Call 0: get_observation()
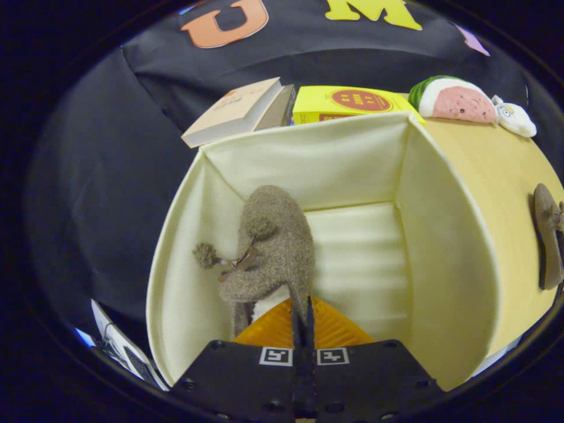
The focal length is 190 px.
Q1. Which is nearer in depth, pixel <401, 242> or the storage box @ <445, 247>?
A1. The storage box @ <445, 247>

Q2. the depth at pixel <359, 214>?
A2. 22.0 centimetres

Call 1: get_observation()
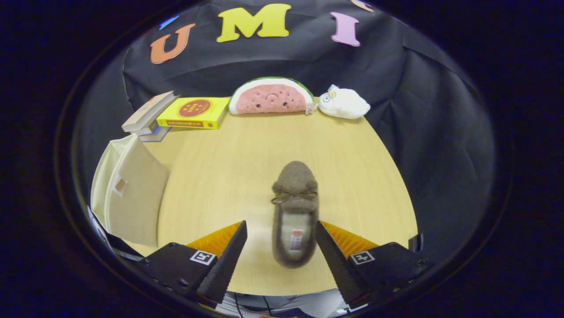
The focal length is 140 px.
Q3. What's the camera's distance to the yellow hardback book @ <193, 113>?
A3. 40.1 centimetres

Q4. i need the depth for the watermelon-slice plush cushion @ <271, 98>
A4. 43.1 centimetres

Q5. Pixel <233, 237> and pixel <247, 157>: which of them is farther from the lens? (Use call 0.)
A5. Pixel <233, 237>

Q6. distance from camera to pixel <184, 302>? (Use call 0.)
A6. 11.4 centimetres

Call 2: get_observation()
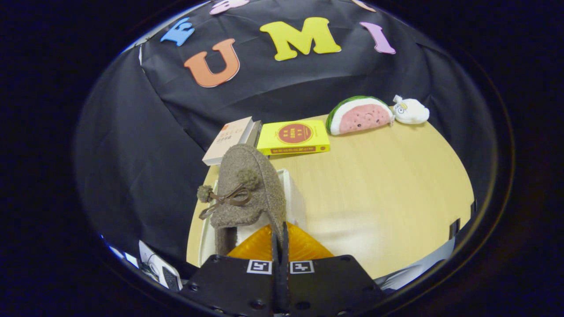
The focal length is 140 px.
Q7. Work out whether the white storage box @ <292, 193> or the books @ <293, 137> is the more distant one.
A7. The books

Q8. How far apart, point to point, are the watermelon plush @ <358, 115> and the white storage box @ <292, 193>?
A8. 43.4 centimetres

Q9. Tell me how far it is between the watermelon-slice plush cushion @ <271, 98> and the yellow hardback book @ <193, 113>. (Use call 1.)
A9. 28.4 centimetres

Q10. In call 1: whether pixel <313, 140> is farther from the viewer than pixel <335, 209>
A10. Yes

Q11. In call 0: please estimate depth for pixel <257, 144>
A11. 15.1 centimetres

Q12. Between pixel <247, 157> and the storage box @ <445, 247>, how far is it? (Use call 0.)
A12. 17.8 centimetres

